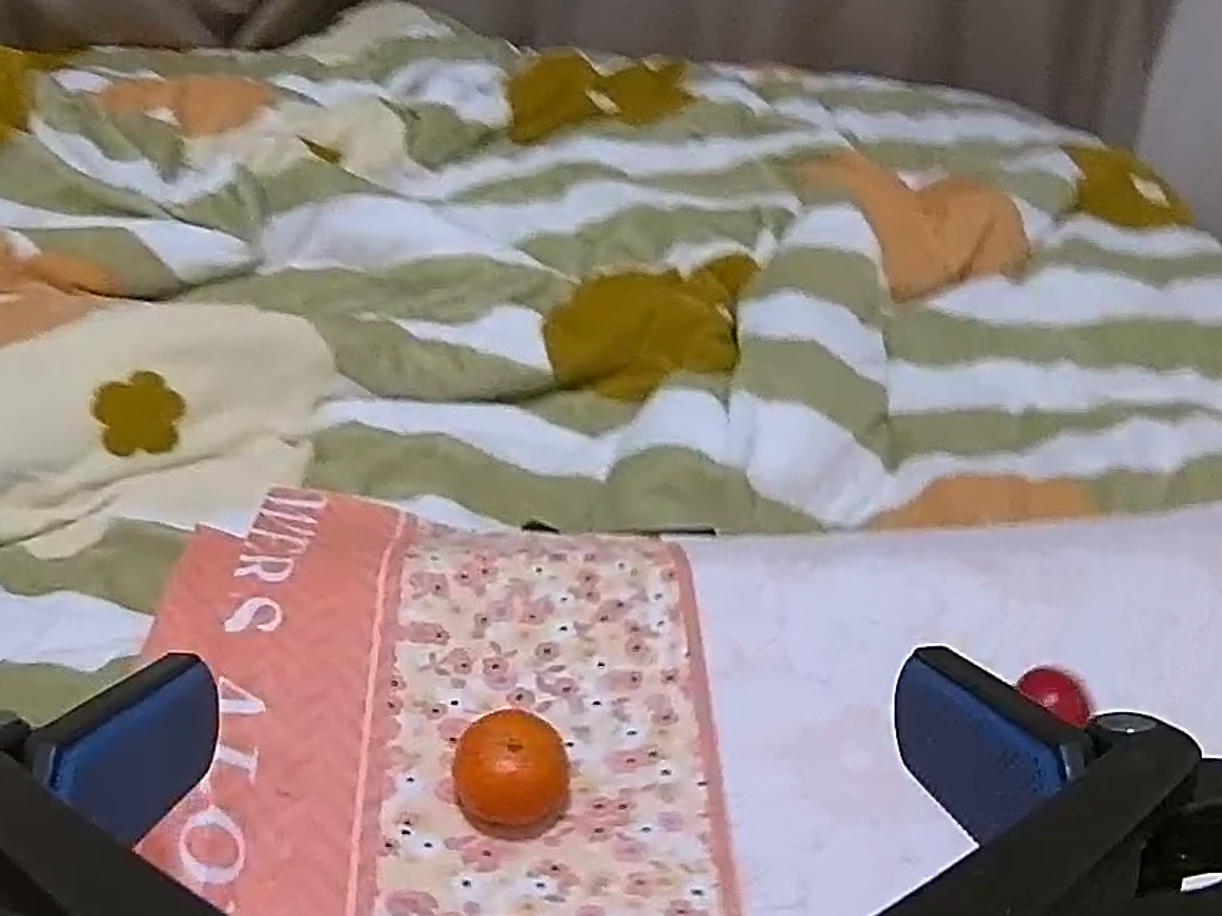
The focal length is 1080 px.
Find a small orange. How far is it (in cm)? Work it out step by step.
Position in the image: (506, 757)
Endpoints: (453, 769), (567, 769)
Size in the image = 567 - 453 = 114 px
True size ~ 3.4 cm
Depth = focal length * true size / size in the image = 1080 * 3.4 / 114 = 32.2 cm
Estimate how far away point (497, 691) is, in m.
0.36
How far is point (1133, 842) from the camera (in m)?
0.08
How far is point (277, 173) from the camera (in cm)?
93.7
